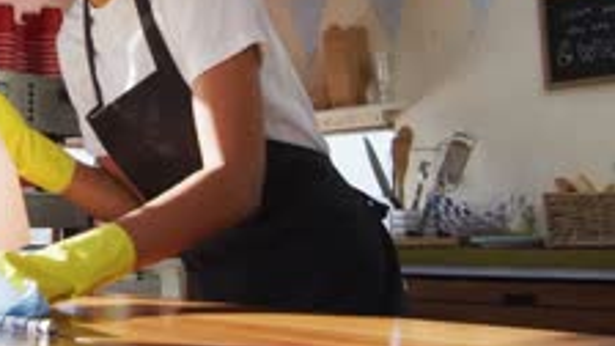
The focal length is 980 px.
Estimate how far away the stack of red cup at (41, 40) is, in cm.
393.9
